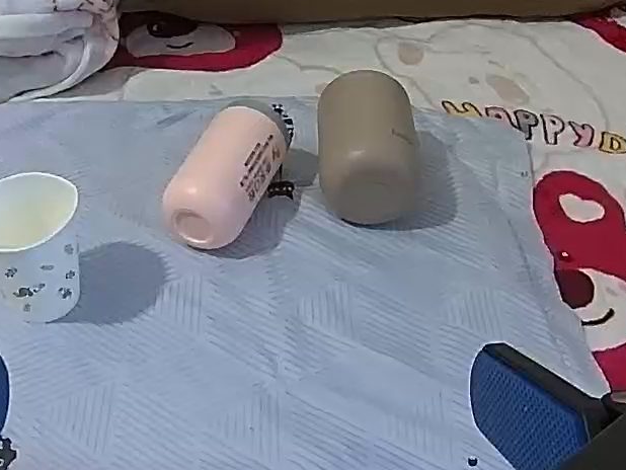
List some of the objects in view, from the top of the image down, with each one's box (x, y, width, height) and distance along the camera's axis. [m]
brown cup: [317, 70, 102, 155]; 0.529 m
pink bottle: [162, 105, 126, 144]; 0.515 m

